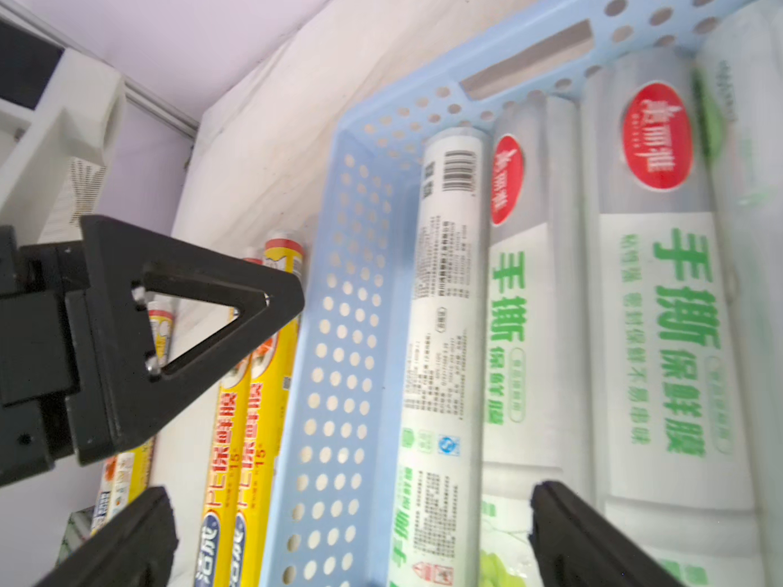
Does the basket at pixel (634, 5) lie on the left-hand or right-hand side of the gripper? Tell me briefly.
Right, I think.
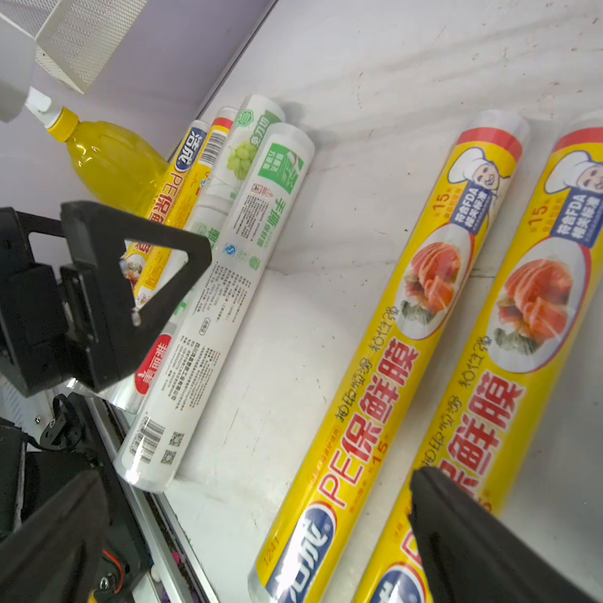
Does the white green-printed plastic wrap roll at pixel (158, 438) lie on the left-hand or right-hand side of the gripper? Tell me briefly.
Left, I think.
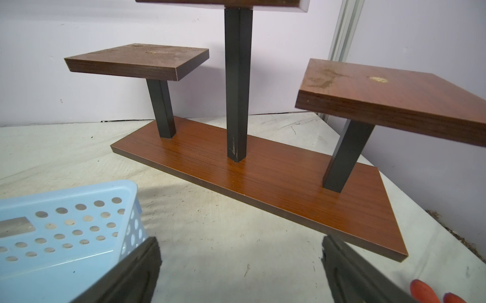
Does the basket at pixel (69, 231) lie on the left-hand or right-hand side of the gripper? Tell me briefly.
Left, I think.
